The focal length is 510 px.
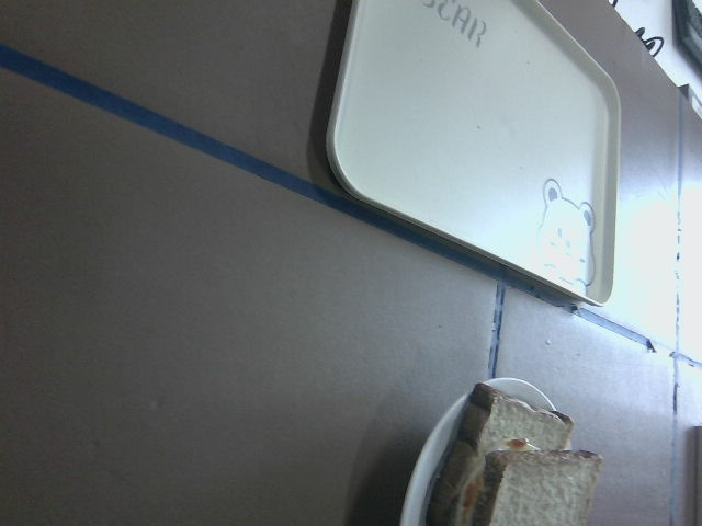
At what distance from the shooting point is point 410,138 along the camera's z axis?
36.9cm

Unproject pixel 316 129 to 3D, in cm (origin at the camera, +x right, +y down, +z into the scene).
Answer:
(-2.2, -8.5, 31.6)

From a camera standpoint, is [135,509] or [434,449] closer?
[135,509]

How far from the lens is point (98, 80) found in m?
0.238

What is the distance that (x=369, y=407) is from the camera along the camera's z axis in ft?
1.057

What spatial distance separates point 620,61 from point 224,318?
604 millimetres

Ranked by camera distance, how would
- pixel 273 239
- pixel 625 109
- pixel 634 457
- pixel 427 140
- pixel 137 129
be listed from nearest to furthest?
pixel 137 129
pixel 273 239
pixel 427 140
pixel 634 457
pixel 625 109

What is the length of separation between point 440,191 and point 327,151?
107 millimetres

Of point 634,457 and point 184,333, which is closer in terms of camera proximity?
point 184,333

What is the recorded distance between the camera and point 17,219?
0.213 metres

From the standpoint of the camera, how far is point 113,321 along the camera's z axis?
23.3 cm

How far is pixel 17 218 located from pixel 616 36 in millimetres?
676

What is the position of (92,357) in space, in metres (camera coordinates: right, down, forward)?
(-0.115, 0.041, 0.226)

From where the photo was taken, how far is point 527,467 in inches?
11.99

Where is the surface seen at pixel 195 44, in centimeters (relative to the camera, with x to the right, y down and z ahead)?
(-8.3, -11.8, 27.1)

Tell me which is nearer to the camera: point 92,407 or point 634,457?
point 92,407

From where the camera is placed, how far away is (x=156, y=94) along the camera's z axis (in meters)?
0.255

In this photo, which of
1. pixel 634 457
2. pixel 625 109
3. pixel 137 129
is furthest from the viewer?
pixel 625 109

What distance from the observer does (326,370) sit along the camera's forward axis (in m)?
0.304

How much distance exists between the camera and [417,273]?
1.189ft

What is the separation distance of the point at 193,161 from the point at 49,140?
0.214ft

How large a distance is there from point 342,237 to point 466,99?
0.596 ft

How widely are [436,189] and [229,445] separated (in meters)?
0.228
